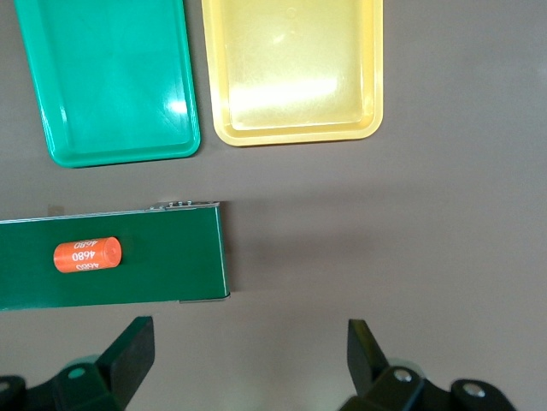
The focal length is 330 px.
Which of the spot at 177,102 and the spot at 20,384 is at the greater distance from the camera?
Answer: the spot at 177,102
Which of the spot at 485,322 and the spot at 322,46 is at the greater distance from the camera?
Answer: the spot at 485,322
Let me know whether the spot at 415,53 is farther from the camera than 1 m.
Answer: nope
